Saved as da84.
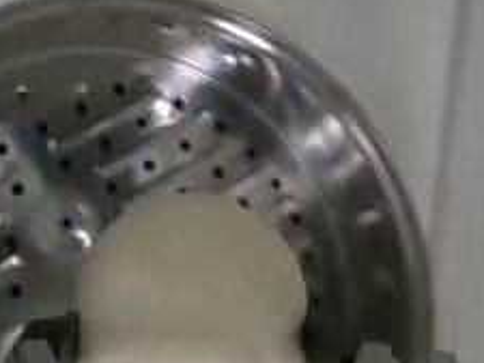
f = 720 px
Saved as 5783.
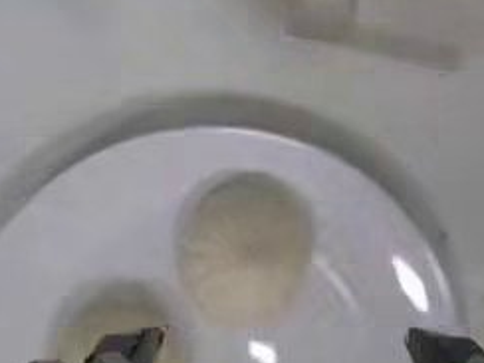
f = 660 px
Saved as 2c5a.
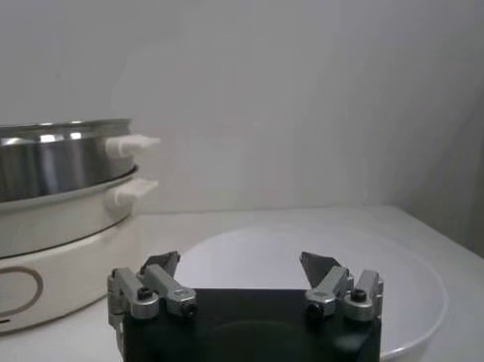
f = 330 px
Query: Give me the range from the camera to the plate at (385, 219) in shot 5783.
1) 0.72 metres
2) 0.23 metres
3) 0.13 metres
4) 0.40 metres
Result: 4
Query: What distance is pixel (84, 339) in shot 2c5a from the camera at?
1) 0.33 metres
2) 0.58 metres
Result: 1
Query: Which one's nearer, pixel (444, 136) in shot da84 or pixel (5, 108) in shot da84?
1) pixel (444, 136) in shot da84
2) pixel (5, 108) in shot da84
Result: 2
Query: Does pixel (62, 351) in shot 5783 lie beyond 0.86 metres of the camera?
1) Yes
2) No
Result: 2
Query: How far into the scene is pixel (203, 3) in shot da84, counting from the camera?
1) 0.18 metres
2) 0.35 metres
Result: 2
